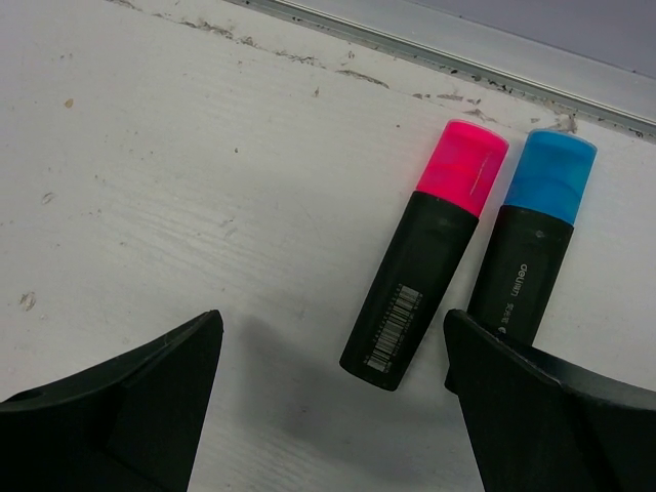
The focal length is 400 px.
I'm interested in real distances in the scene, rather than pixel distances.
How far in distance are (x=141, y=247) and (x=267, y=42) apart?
0.106m

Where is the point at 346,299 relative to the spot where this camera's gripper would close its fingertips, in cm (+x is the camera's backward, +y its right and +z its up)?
(-1.4, 0.6, -0.1)

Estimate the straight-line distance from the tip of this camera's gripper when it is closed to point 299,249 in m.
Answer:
0.029

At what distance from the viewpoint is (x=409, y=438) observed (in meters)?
0.156

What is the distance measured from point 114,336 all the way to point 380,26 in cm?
18.3

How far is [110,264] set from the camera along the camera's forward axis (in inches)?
6.78

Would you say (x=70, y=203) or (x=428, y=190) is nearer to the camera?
(x=428, y=190)

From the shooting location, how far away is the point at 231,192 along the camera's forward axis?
0.172m

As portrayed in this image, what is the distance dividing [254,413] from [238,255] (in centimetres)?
6.4

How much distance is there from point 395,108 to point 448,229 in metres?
0.060

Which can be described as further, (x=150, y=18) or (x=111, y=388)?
(x=150, y=18)

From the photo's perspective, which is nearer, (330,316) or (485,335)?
(485,335)

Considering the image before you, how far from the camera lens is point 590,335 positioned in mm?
155

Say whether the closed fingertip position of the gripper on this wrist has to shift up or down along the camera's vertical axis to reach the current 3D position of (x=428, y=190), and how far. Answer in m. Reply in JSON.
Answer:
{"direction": "up", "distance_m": 0.041}

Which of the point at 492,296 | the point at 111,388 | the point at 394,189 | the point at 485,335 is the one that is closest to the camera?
the point at 111,388

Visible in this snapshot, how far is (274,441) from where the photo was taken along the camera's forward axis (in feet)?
0.521

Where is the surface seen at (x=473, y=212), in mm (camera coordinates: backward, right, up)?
(-148, 50, 15)

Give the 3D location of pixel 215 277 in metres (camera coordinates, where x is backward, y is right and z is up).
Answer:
(-0.168, -0.050, -0.010)

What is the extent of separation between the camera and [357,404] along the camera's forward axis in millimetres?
158

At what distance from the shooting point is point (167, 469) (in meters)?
0.099

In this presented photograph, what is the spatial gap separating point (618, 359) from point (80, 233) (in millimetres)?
228

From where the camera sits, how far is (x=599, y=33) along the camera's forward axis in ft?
0.571

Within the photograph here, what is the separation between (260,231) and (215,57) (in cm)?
8.3

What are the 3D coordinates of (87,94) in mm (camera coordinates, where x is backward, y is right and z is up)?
(-183, -114, 72)

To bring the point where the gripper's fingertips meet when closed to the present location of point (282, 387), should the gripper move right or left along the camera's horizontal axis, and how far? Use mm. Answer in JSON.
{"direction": "left", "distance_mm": 20}

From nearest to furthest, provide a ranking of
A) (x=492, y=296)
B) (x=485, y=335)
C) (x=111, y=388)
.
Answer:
(x=111, y=388), (x=485, y=335), (x=492, y=296)

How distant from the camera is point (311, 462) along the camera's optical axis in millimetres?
157
